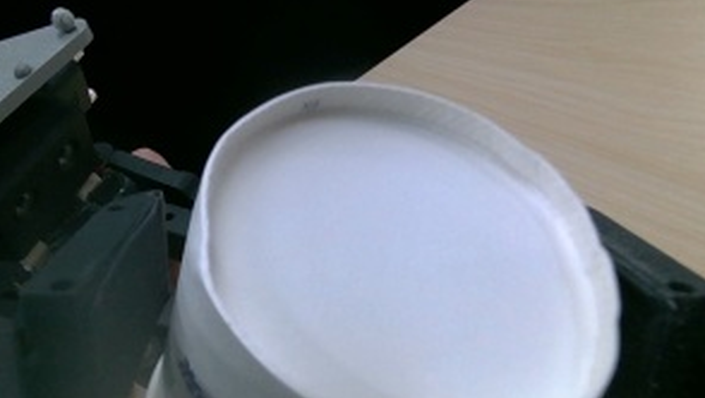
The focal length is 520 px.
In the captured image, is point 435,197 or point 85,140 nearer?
point 435,197

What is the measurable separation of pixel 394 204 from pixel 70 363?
0.047m

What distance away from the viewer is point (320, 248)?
6.6 centimetres

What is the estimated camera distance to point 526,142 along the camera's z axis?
363mm

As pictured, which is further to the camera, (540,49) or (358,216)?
(540,49)

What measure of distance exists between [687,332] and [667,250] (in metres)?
0.222

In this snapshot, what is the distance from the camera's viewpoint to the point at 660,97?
346 mm

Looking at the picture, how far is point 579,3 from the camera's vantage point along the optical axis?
1.564ft

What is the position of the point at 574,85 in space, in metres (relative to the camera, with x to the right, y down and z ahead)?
(0.157, -0.082, 0.391)

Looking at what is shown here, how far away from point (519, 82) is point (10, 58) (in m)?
0.371

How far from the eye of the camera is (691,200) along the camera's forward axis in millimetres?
281

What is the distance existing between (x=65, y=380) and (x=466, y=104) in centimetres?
39.8

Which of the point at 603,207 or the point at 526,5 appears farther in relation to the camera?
the point at 526,5

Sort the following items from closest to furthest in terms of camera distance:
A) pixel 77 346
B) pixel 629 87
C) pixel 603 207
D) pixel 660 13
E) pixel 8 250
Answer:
pixel 77 346 → pixel 8 250 → pixel 603 207 → pixel 629 87 → pixel 660 13

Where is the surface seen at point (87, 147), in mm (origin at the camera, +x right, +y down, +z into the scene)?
(-81, -16, 151)

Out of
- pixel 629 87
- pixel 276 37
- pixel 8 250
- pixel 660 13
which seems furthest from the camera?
pixel 276 37

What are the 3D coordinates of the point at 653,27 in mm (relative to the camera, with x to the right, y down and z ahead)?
(220, -127, 407)

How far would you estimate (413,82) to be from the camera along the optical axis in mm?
490

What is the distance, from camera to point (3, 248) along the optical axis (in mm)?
136

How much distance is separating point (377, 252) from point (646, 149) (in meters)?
0.301

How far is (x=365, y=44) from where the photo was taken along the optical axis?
93.2 centimetres

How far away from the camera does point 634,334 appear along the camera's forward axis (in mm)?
73

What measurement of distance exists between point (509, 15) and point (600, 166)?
24.6 centimetres
